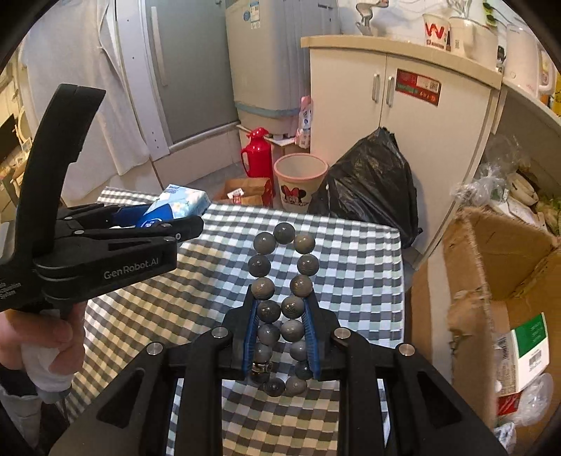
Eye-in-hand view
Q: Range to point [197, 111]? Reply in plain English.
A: I'd estimate 107.3 centimetres.
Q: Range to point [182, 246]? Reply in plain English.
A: I'd estimate 26.1 centimetres.
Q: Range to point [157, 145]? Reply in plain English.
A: I'd estimate 103.9 centimetres.
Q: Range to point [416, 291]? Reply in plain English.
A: I'd estimate 18.4 centimetres.
